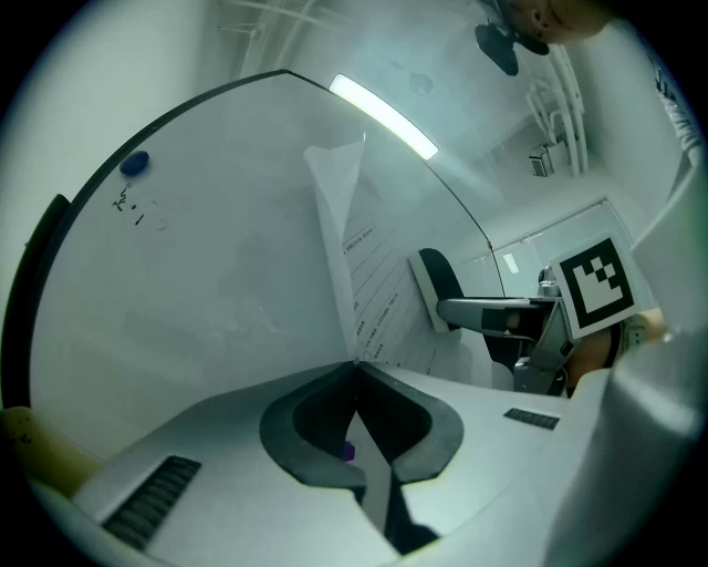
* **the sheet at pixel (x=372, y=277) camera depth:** 17.3 centimeters
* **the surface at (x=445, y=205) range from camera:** 45.6 centimeters
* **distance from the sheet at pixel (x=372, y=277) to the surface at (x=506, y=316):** 13.1 centimeters
